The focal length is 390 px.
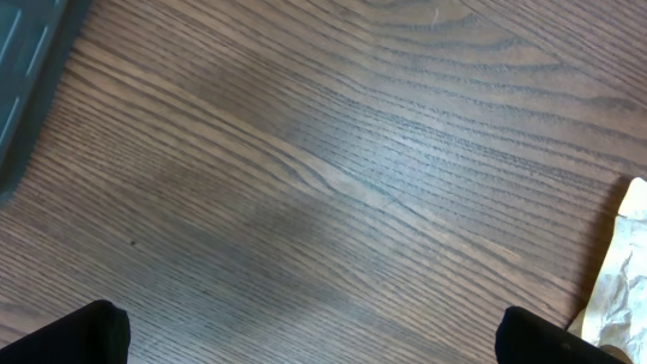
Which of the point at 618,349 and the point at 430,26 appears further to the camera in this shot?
the point at 618,349

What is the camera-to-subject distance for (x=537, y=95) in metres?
0.25

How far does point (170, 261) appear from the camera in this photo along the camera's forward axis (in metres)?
0.23

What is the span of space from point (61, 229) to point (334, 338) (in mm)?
181

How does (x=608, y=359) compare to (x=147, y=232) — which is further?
(x=147, y=232)

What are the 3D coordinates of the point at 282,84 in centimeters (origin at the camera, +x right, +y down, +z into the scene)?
(-2.5, -5.9, 23.5)

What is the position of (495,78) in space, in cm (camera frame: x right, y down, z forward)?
(10.6, -6.4, 24.5)

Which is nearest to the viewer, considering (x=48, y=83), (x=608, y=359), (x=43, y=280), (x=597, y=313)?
(x=608, y=359)

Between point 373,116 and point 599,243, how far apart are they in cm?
16.9

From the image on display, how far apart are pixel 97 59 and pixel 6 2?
7.7 cm

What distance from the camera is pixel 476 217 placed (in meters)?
0.25

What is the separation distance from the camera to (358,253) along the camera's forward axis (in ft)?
0.80

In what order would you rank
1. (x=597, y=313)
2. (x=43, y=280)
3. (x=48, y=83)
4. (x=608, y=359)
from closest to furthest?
(x=608, y=359) → (x=48, y=83) → (x=43, y=280) → (x=597, y=313)

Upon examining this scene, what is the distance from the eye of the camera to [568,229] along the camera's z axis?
25.4 centimetres

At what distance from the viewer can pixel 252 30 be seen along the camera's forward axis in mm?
232

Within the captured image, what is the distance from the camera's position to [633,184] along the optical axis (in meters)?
0.25

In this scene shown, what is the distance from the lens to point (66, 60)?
220mm

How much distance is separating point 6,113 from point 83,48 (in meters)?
0.07

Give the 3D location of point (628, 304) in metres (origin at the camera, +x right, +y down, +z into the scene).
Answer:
(0.199, 0.080, 0.259)

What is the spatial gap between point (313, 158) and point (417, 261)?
92 mm

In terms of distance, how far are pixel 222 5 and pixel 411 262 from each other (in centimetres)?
19.5

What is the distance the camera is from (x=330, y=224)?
24.1 centimetres
